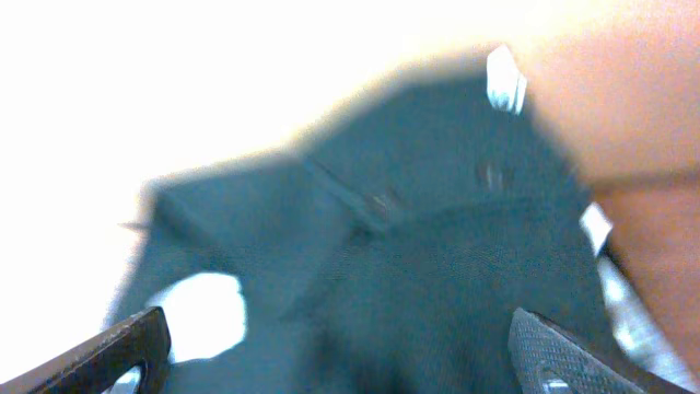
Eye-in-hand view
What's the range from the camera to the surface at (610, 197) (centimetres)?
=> It's about 34.4 cm away.
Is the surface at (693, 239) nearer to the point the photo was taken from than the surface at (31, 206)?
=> Yes
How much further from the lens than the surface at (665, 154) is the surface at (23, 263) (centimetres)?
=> The surface at (23, 263) is 4.7 cm farther back.
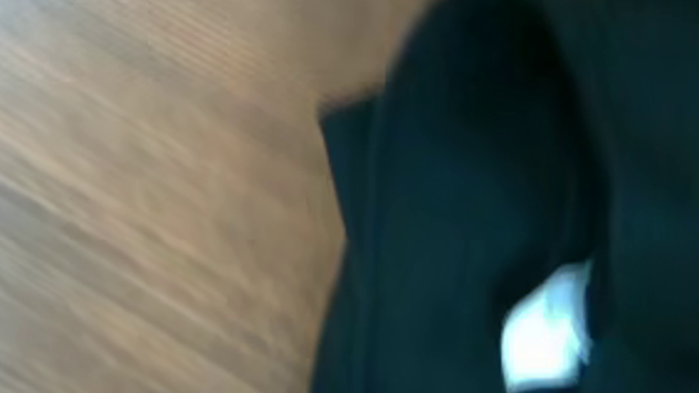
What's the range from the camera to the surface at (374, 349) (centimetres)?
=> It's about 22.5 cm away.
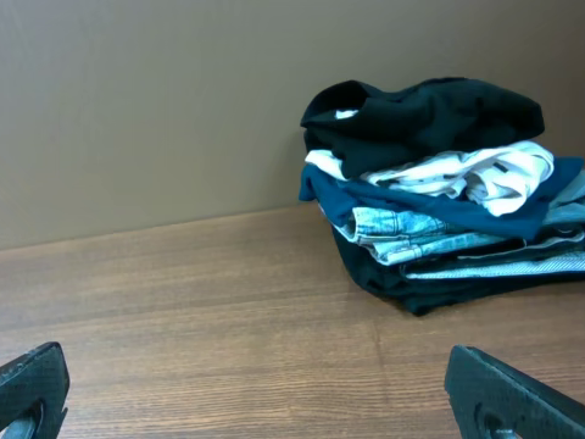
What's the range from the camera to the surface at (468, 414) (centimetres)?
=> It's about 9.0 cm away.
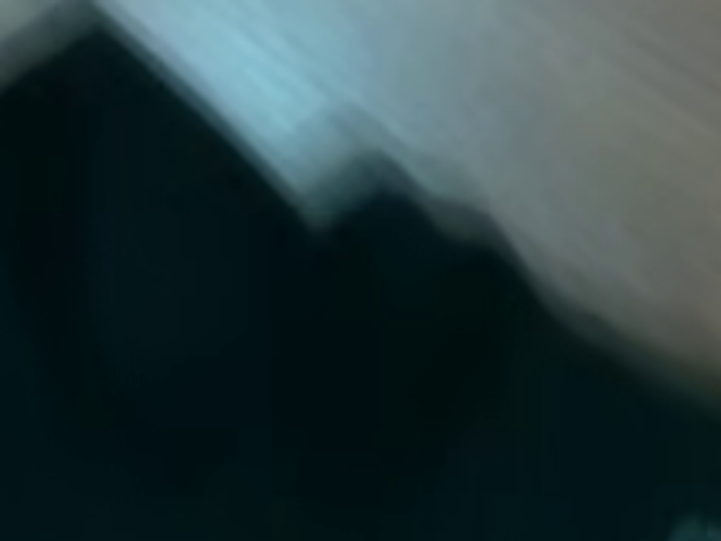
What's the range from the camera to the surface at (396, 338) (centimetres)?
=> It's about 22.4 cm away.
